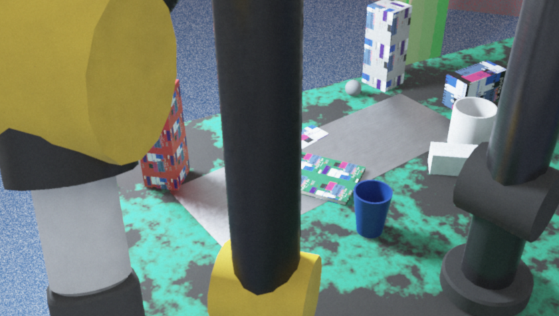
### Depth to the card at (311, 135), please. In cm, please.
About 129.8 cm.

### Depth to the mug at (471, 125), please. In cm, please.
About 119.3 cm.

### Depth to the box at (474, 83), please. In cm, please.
About 133.3 cm.

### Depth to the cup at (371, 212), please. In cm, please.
About 98.2 cm.

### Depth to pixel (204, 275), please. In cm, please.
About 95.9 cm.

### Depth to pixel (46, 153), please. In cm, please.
About 33.2 cm.

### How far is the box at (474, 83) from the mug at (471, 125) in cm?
That's roughly 18.2 cm.

